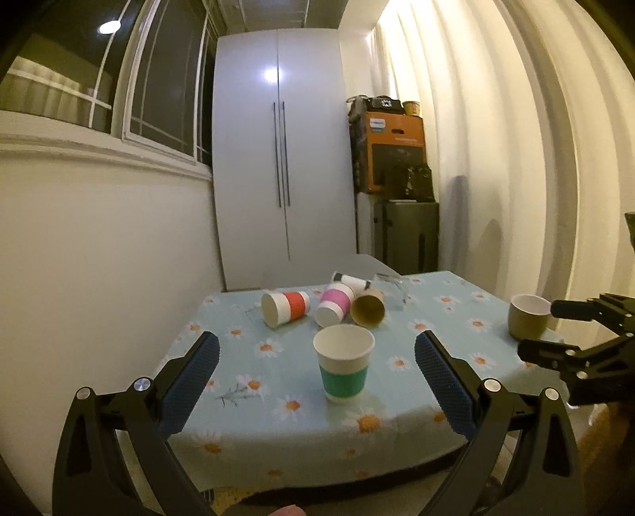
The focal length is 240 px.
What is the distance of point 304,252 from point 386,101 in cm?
122.1

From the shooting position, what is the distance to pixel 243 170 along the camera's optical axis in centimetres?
157.3

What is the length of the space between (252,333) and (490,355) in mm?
460

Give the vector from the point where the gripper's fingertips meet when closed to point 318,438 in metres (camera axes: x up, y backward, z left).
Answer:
(-0.172, -0.112, 0.001)

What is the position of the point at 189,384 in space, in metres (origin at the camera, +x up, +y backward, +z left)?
(-0.046, -0.078, 0.051)

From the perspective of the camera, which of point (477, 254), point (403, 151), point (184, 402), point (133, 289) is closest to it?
point (184, 402)

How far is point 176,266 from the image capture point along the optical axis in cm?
103.9

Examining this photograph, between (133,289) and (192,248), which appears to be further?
(192,248)

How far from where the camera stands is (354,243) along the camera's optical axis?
5.944 ft

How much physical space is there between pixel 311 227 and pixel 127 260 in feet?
4.170

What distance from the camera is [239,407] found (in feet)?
0.931

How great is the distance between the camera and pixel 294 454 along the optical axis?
240 mm

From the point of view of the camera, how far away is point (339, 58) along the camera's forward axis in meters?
1.409

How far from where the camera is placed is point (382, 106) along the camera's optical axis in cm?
129.8

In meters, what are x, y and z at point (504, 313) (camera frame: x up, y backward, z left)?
(-0.110, -0.445, -0.430)

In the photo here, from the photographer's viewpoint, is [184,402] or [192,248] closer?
[184,402]

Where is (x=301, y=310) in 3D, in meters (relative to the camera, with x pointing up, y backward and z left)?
(-0.093, -0.515, 0.040)

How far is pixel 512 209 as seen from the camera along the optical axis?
80.5 centimetres

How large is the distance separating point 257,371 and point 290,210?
1446mm

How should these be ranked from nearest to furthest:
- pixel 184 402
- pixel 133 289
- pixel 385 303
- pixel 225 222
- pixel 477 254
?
1. pixel 184 402
2. pixel 385 303
3. pixel 133 289
4. pixel 477 254
5. pixel 225 222

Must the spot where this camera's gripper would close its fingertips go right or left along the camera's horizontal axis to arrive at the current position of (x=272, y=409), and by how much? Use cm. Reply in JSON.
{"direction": "left", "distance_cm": 6.3}

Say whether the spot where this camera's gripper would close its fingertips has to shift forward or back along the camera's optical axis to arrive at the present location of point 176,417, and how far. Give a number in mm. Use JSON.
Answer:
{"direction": "back", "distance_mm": 66}

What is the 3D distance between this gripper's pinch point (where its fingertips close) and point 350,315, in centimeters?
41.5

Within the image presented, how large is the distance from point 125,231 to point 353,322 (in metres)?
0.780

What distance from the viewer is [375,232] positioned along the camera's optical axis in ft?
5.020

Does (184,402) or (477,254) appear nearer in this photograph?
(184,402)

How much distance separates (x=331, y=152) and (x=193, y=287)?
1.275m
